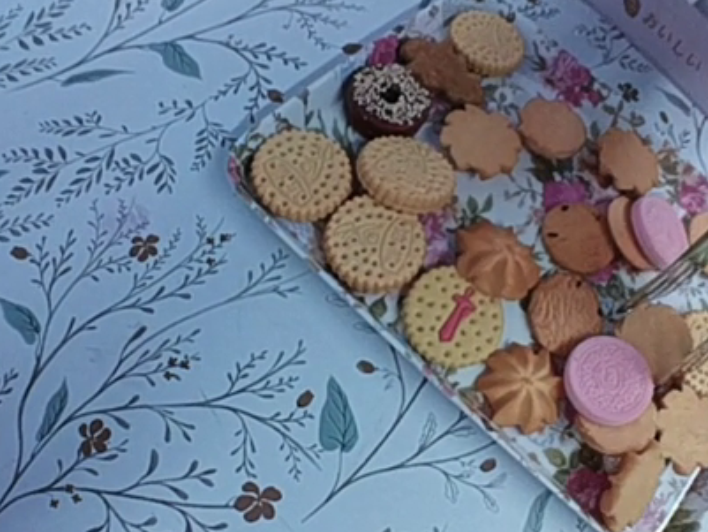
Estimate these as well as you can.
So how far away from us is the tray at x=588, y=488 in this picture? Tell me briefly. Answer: Maybe 25.4cm.
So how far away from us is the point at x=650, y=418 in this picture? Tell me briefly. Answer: Maybe 24.8cm.
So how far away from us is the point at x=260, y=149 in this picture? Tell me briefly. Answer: Maybe 28.2cm.
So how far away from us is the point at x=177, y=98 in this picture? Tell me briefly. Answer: Maybe 30.5cm.
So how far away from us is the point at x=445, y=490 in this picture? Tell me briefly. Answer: Maybe 25.1cm.
